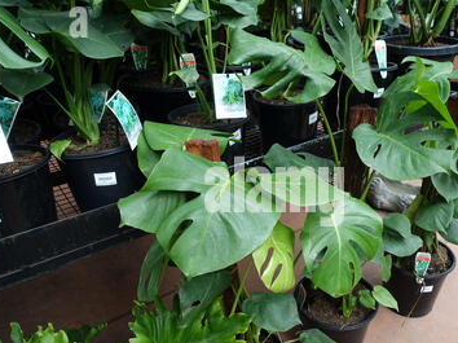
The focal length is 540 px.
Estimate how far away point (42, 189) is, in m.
1.55
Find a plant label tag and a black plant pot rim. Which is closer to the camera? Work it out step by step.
Plant label tag: pixel (126, 117), depth: about 158.2 cm
Black plant pot rim: pixel (327, 325), depth: about 179.6 cm
Compare the depths: 158.2 < 179.6
Answer: plant label tag
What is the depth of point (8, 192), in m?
1.47
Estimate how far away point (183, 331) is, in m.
1.45
